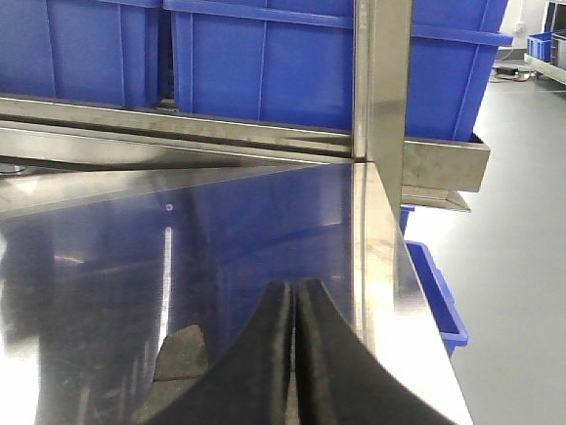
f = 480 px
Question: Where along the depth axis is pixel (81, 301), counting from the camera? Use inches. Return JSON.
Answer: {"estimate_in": 15.0}

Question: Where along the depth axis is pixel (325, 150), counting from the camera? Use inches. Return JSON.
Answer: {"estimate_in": 26.3}

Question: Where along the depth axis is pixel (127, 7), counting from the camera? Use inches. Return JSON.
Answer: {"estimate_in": 25.2}

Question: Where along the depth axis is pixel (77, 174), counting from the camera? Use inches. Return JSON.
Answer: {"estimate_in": 24.6}

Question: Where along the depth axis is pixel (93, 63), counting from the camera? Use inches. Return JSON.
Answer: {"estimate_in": 26.7}

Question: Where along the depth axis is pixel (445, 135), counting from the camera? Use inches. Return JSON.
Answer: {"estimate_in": 27.7}

